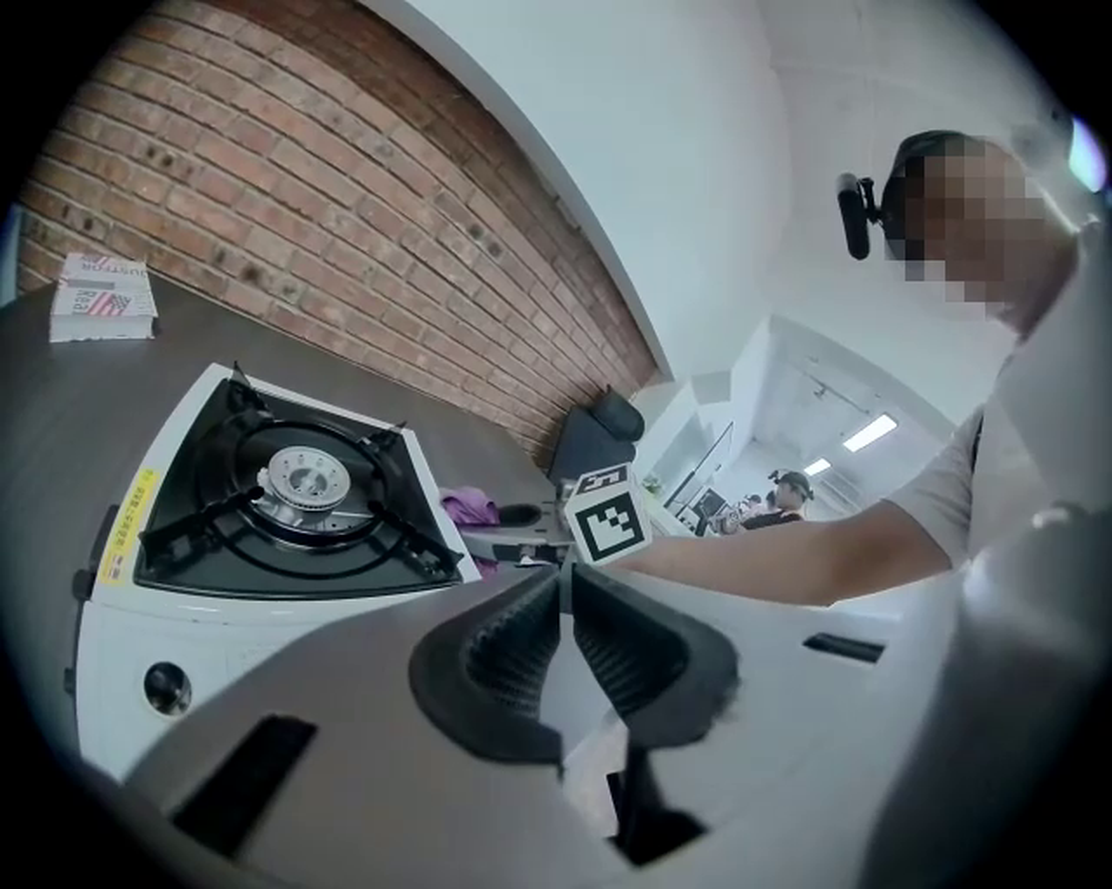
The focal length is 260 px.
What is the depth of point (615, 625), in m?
0.07
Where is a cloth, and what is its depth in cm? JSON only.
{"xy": [471, 509], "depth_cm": 25.6}
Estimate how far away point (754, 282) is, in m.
1.26
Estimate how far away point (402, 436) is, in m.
0.31
